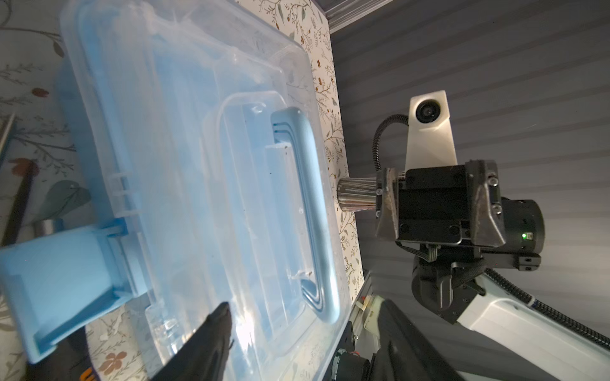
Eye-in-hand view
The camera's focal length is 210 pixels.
How far does the point at (430, 327) sit from the blue latch located at (65, 287)?
78.9 centimeters.
From where this photo was taken, how far away is the blue latch located at (65, 287)?
11.2 centimeters.
For this image, determine the depth of the point at (416, 69).
54.8 centimeters.
Tell me the distance between the camera and the point at (451, 289).
25.6 centimeters.
